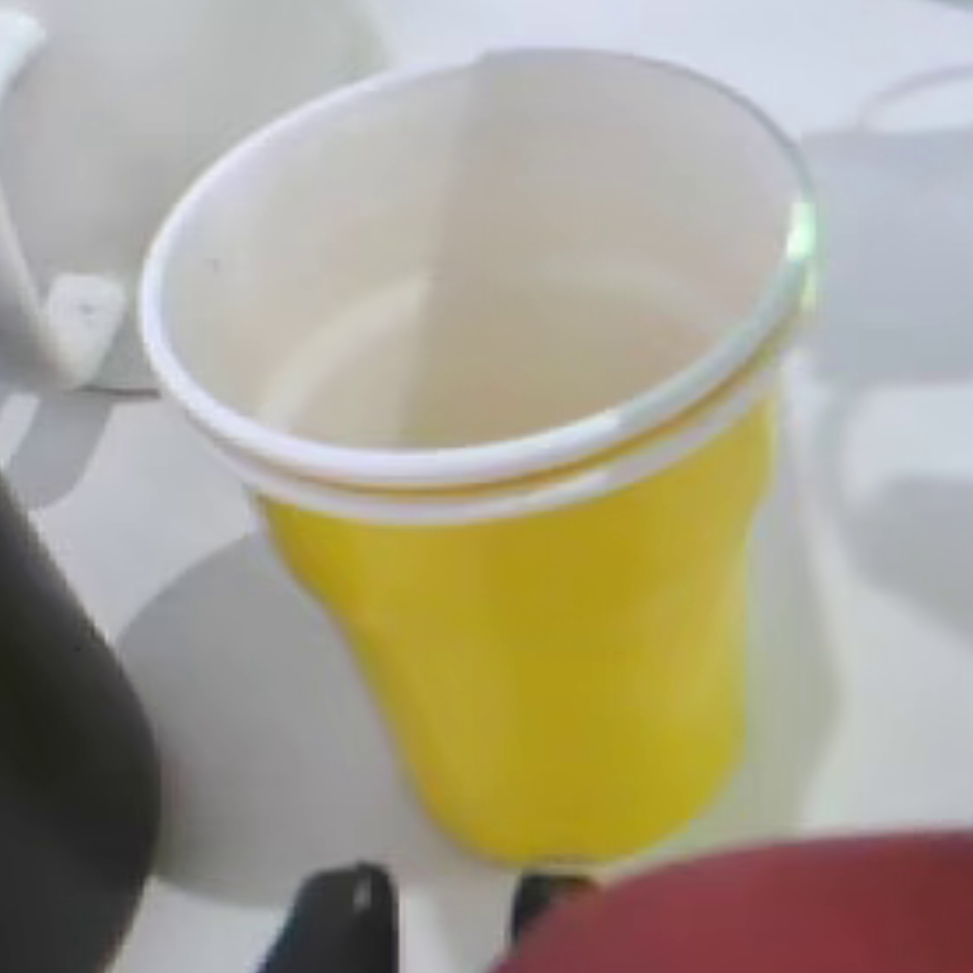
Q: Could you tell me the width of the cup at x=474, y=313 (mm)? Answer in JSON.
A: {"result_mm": 62}
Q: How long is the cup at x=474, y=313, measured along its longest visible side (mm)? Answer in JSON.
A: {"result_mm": 88}
